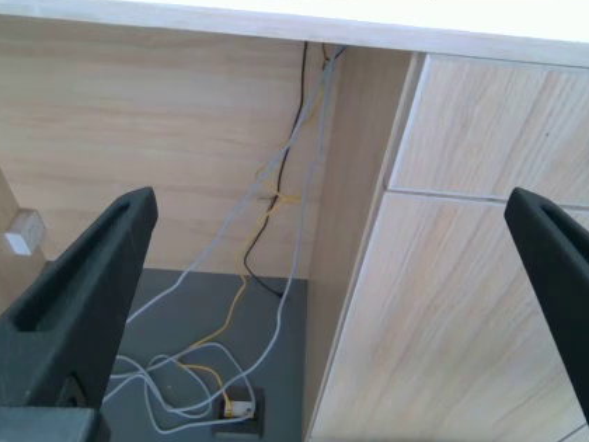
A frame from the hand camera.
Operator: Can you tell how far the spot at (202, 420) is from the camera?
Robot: 1.013 metres
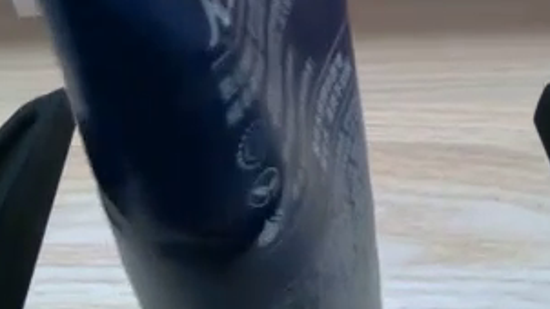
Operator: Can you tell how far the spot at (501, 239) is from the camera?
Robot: 0.230 metres
